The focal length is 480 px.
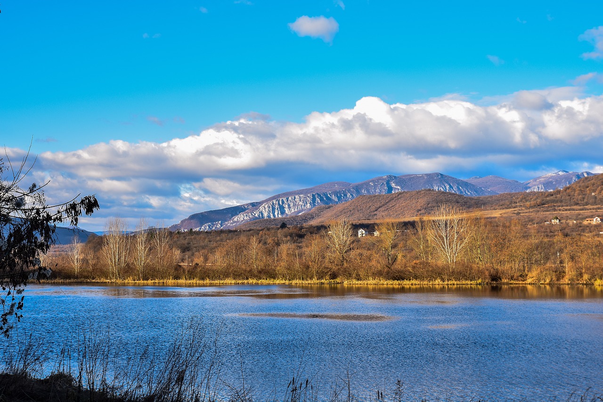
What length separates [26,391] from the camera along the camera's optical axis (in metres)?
9.30

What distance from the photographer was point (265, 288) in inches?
2263

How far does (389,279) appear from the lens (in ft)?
204

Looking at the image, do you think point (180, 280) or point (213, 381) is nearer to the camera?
point (213, 381)

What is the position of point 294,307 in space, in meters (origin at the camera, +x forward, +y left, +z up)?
(35.16, 0.54, -7.84)

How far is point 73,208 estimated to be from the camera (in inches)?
305

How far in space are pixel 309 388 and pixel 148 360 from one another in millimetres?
6077

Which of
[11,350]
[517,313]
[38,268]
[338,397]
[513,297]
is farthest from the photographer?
[513,297]

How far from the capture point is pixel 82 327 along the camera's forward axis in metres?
23.2

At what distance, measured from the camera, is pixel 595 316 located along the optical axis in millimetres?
30031

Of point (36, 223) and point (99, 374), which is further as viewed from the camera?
point (99, 374)

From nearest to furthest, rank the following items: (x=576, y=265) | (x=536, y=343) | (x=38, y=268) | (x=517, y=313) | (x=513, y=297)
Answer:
1. (x=38, y=268)
2. (x=536, y=343)
3. (x=517, y=313)
4. (x=513, y=297)
5. (x=576, y=265)

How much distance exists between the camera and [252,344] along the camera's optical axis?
20.7 m

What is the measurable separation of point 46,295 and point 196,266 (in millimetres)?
26451

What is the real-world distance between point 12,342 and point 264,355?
9.71 metres

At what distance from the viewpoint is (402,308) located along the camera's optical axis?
113 ft

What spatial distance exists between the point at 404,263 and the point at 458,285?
7.01 metres

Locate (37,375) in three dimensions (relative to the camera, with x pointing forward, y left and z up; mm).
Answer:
(13344, 7369, -4886)

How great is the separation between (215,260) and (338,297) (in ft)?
131

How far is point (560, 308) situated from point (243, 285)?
38.6m

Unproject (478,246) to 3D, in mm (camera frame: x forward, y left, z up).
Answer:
(66375, -24665, -6354)

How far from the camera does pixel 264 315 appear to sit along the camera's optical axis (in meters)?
30.7

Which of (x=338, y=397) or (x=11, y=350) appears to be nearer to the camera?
(x=338, y=397)
